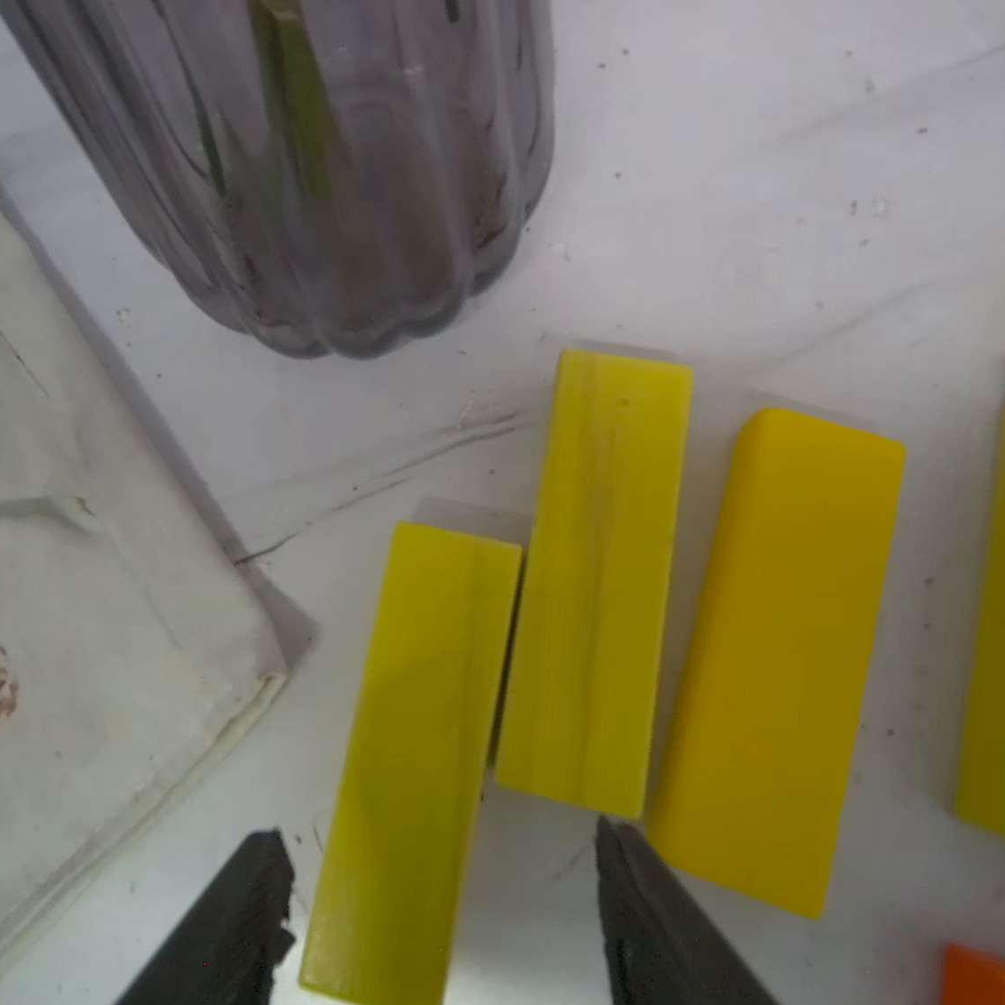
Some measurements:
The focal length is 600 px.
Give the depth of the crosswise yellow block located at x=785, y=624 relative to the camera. 0.123 m.
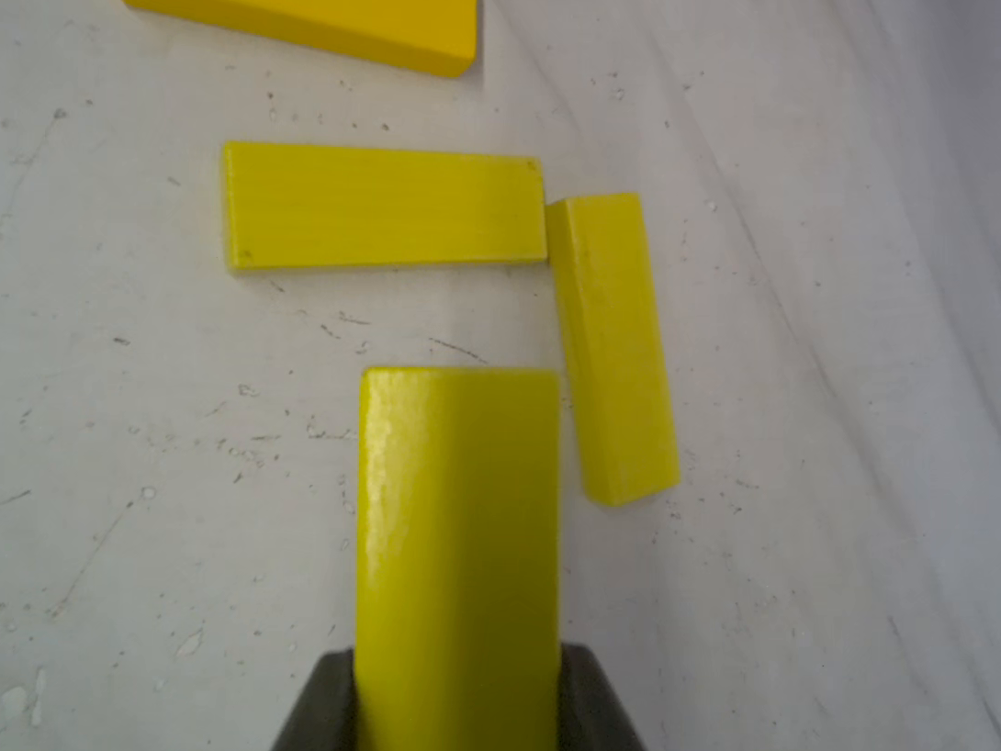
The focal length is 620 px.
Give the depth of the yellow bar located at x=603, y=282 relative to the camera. 0.195 m.
